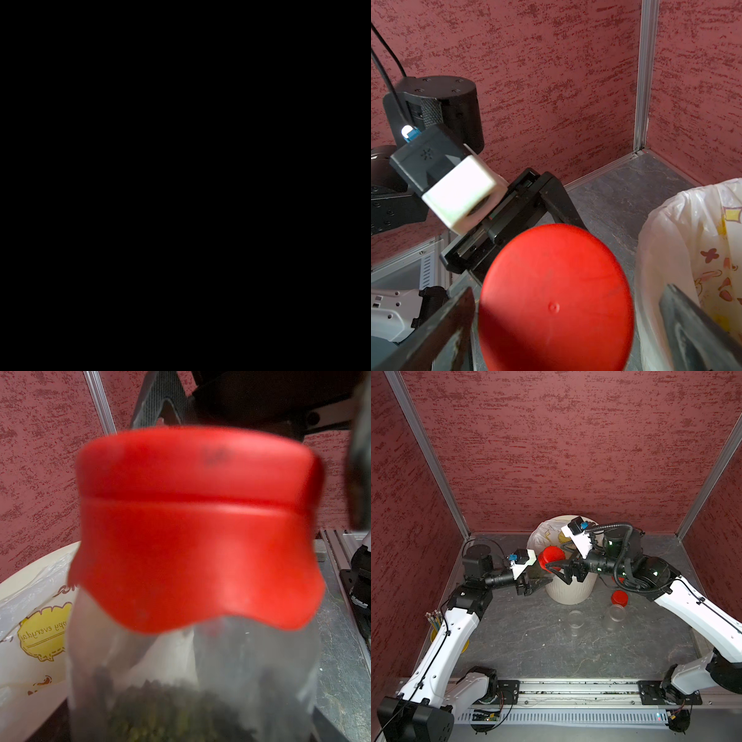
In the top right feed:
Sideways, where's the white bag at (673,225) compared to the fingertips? That's 12.2 cm to the right.
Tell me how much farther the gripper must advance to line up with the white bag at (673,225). 13.0 cm ahead.
